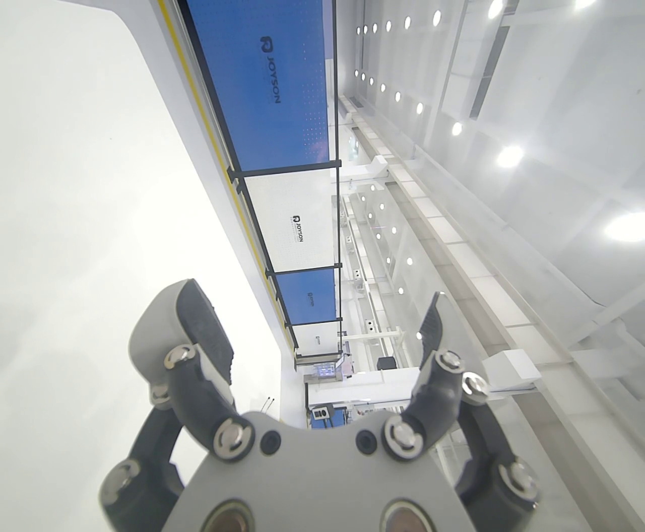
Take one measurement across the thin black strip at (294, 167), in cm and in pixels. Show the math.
Physical size ≈ 101.0 cm
Opposite edges: (231, 175), (341, 162)
Apparent size = √((341 - 231)² + (175 - 162)²) = 111 px
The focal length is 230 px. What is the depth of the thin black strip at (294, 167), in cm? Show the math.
Distance from the camera = focal length · physical size / apparent size = 230 · 101.0 / 111 = 209.3 cm
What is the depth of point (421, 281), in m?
4.649
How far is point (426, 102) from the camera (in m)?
3.972
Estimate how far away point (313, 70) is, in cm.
173.3
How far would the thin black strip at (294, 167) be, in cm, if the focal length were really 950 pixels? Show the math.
Distance from the camera = focal length · physical size / apparent size = 950 · 101.0 / 111 = 864.4 cm
